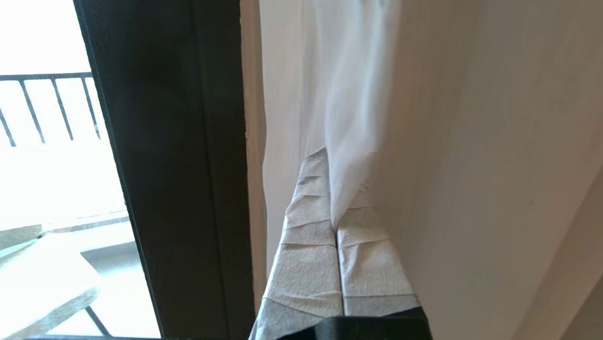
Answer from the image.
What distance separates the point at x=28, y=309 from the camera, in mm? 1139 mm
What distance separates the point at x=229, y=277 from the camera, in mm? 421 mm
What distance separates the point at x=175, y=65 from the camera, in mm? 311 mm
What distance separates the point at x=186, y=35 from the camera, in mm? 305 mm
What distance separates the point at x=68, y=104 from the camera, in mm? 1600 mm
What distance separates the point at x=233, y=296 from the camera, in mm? 435 mm
